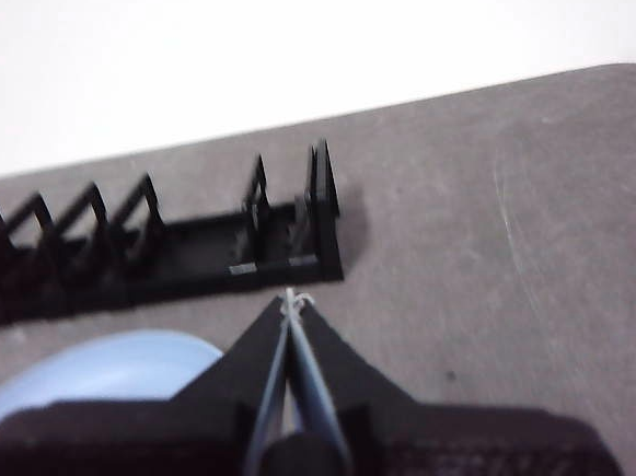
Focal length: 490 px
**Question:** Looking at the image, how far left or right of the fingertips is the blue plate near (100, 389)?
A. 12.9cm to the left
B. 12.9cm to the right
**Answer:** A

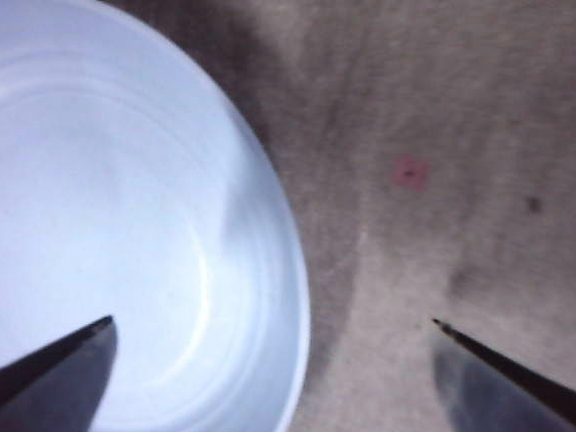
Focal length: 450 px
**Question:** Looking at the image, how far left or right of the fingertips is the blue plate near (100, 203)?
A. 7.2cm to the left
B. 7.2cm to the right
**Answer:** A

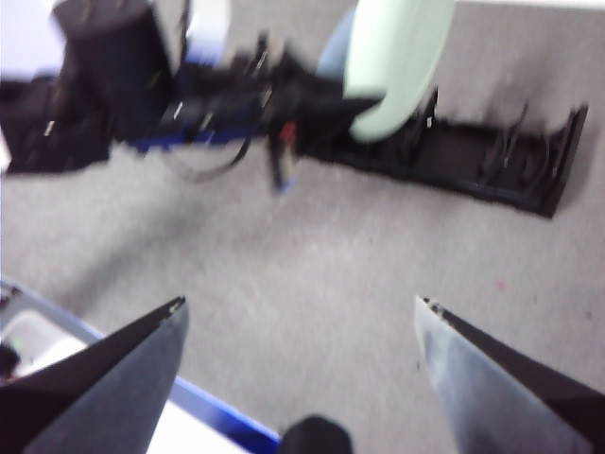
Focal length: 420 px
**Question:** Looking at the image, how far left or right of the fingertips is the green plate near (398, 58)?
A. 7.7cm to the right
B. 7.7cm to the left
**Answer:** A

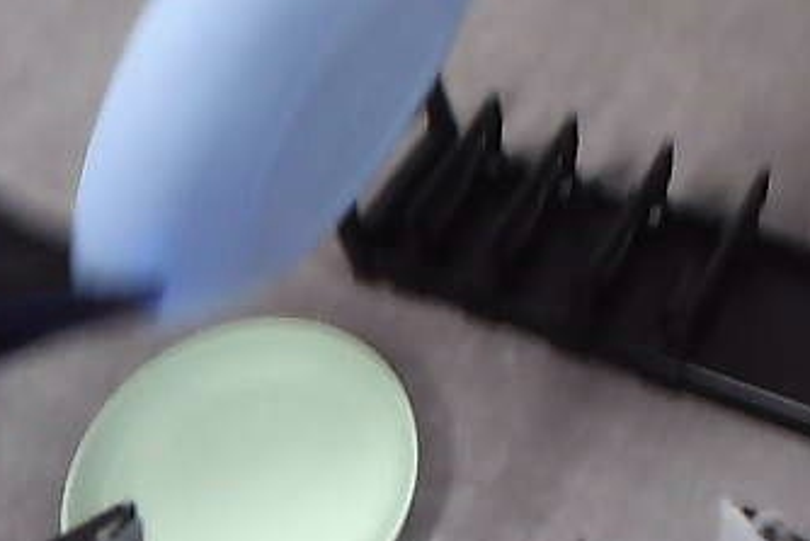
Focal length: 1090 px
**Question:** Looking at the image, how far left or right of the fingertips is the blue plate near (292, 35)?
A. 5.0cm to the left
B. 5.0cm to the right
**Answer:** A

